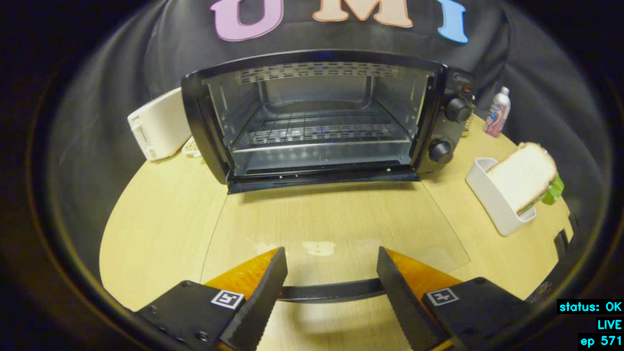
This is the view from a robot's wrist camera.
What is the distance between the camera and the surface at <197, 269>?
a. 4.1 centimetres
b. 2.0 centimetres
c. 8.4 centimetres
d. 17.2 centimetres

d. 17.2 centimetres

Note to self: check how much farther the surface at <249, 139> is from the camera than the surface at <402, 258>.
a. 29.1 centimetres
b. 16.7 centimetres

b. 16.7 centimetres

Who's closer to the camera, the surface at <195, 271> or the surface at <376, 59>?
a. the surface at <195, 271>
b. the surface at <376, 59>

b. the surface at <376, 59>

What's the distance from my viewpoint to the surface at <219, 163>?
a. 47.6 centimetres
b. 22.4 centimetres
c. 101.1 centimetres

b. 22.4 centimetres

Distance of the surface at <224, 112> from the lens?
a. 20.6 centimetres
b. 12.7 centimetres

a. 20.6 centimetres

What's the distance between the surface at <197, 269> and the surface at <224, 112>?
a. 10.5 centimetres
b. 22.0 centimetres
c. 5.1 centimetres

b. 22.0 centimetres

